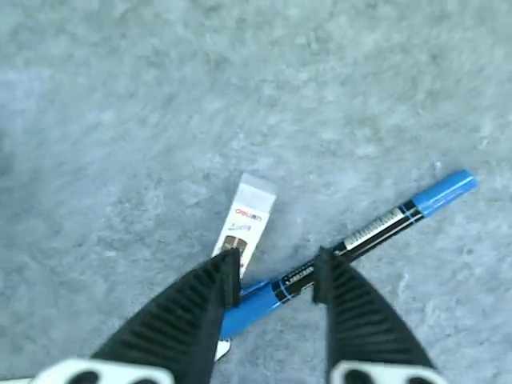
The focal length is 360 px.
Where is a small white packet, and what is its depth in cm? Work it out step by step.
Pixel: (246, 221)
Opposite edges: (226, 218), (262, 231)
Apparent size = √((262 - 226)² + (231 - 218)²) = 38 px
Actual size ≈ 1.7 cm
Depth = focal length · actual size / apparent size = 360 · 1.7 / 38 = 16.1 cm
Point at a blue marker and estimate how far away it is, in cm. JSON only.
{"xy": [360, 234], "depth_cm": 16.0}
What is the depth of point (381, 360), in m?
0.079
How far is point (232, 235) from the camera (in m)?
0.158
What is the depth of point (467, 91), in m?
0.143
